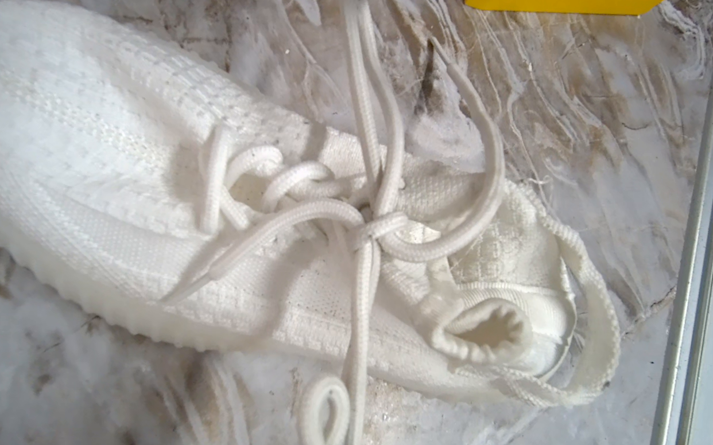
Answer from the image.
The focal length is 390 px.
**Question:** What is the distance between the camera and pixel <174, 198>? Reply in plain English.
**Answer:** 11.5 centimeters.

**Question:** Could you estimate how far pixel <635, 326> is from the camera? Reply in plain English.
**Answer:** About 22.4 centimeters from the camera.

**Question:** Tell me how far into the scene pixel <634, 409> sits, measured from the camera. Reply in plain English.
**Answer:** Its depth is about 21.6 centimeters.

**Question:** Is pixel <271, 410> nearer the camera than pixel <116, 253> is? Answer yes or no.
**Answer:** no

